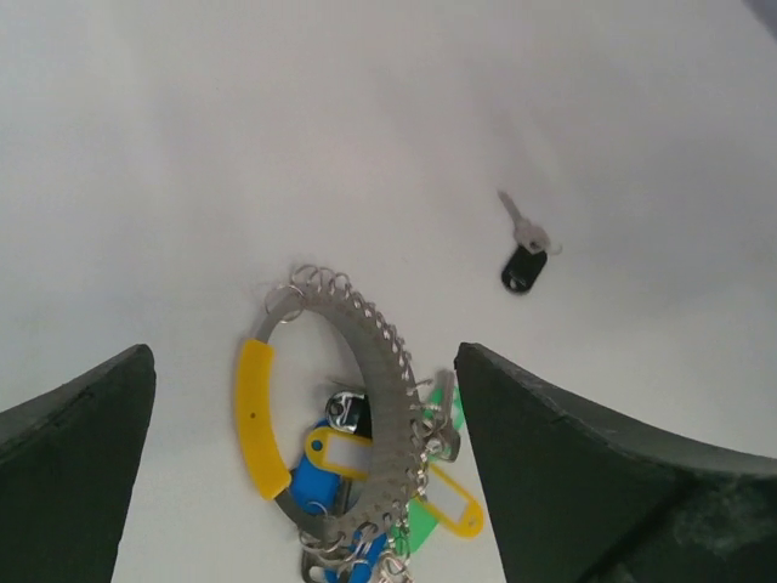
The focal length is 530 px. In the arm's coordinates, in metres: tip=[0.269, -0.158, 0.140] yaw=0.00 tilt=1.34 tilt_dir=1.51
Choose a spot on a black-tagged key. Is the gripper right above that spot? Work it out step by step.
Black-tagged key: pixel (525, 266)
Going straight down, the gripper lands at: (246, 439)
Offset right in the image ≈ 0.184 m
Offset up in the image ≈ 0.121 m
Image right, in the arm's axes = (cos(yaw), sin(yaw)) = (cos(0.00), sin(0.00)) = (1.000, 0.000)
Image up, in the arm's axes = (-sin(yaw), cos(yaw)) = (0.000, 1.000)
Move = offset right · image right + offset up · image up = 0.184 · (1.000, 0.000) + 0.121 · (0.000, 1.000) = (0.184, 0.121) m
New position = tip + move = (0.269, -0.158) + (0.184, 0.121) = (0.453, -0.037) m
Distance to move = √(0.184² + 0.121²) = 0.220 m
Lined up (within 0.02 m)? 0.220 ≥ 0.02, so no
